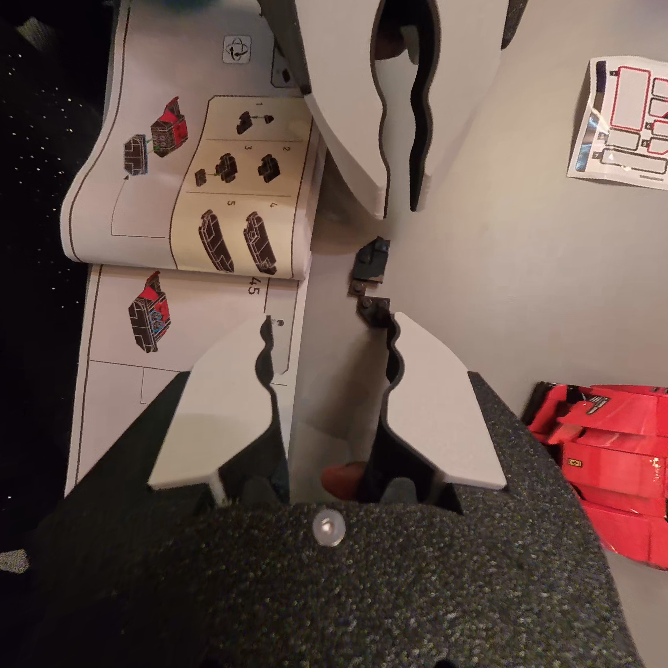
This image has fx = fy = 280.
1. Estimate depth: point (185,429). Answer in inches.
About 2.8 in.
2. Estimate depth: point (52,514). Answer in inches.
About 6.0 in.
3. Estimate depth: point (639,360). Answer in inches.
About 5.5 in.
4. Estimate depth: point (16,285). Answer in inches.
About 6.2 in.
